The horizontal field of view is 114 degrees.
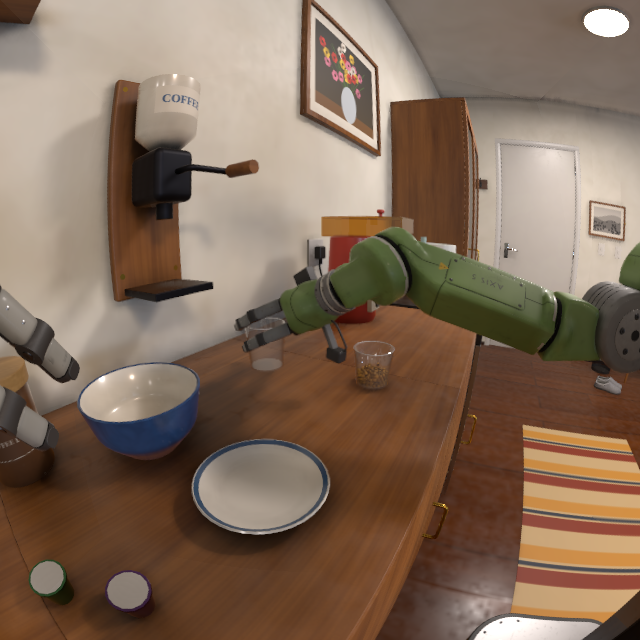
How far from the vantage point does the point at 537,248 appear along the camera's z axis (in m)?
2.597

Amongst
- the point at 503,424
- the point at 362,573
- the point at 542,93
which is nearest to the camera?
the point at 362,573

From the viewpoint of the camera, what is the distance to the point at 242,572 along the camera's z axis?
18.6cm

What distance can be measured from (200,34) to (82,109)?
1.069ft

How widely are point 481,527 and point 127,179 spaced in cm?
156.9

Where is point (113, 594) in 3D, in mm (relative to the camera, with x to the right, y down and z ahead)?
(-137, 183, 125)

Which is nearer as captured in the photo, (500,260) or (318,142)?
(318,142)

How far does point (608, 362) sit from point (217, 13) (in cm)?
94.8

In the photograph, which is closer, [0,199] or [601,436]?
[0,199]

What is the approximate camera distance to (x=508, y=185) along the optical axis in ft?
8.500

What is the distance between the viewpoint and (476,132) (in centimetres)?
258.2

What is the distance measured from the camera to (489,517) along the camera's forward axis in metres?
1.053

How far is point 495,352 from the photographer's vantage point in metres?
2.874

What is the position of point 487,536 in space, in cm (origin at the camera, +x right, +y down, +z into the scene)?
(67.1, 86.7, 95.8)

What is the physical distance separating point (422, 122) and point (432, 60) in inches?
52.36

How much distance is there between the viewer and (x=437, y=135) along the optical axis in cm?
133.2

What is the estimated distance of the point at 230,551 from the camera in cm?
20.5

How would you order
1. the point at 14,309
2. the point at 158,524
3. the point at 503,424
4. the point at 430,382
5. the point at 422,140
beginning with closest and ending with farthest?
the point at 14,309 < the point at 158,524 < the point at 430,382 < the point at 422,140 < the point at 503,424

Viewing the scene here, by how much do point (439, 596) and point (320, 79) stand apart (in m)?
1.748

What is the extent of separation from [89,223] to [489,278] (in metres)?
0.560

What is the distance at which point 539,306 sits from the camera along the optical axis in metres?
0.295

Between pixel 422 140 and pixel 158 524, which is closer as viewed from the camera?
pixel 158 524

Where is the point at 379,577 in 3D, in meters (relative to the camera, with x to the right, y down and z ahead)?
(0.044, 0.192, 0.183)
